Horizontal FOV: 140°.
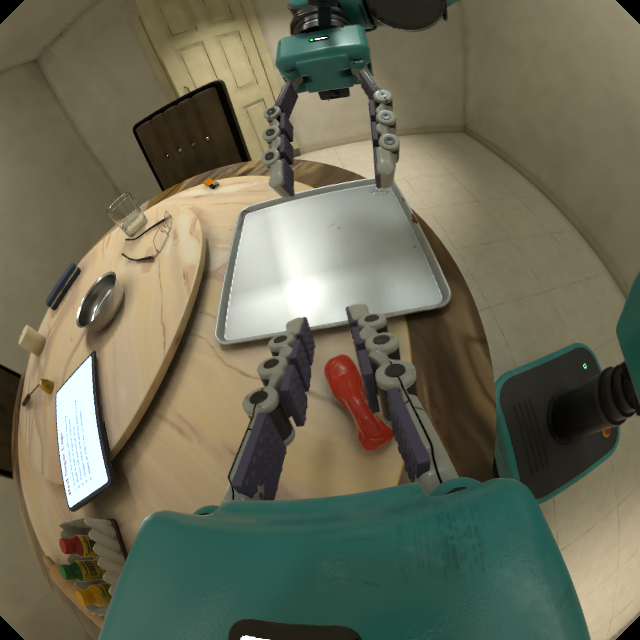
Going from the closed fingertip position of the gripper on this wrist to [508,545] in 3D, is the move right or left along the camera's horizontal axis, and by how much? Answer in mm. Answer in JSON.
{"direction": "right", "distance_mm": 21}

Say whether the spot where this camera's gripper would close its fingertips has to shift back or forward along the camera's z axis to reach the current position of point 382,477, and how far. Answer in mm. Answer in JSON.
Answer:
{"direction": "forward", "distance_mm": 71}

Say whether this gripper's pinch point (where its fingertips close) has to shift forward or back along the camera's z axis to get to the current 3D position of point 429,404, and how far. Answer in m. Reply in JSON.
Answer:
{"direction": "forward", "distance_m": 0.097}

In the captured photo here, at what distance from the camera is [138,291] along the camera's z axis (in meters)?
0.407

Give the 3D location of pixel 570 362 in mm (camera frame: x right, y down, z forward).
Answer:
(902, 153, 630)

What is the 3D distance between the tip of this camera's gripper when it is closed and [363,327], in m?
0.026

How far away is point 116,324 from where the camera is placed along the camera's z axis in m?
0.378

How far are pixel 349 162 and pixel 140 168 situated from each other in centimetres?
216.4

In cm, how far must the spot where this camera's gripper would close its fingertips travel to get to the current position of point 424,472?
9.9

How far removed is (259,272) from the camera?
0.393 metres

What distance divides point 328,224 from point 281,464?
394 millimetres

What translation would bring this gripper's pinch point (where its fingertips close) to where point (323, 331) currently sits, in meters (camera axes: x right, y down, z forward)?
(-0.002, 0.002, 0.169)

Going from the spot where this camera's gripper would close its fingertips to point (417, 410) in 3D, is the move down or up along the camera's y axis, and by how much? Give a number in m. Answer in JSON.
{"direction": "down", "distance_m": 0.017}

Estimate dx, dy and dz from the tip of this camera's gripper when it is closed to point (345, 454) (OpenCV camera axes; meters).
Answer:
(0.020, 0.123, 0.091)

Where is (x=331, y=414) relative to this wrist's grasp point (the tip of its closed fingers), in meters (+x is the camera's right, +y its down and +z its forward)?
(0.006, 0.087, 0.116)

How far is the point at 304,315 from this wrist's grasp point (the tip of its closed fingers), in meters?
0.187

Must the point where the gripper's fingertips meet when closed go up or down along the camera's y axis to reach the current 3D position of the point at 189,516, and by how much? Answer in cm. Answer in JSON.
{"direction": "down", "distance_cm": 2.9}

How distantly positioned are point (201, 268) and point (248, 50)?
2284mm

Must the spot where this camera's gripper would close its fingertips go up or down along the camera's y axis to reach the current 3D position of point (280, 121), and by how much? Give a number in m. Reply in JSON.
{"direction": "up", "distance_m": 0.168}

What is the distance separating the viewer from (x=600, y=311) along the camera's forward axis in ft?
2.842
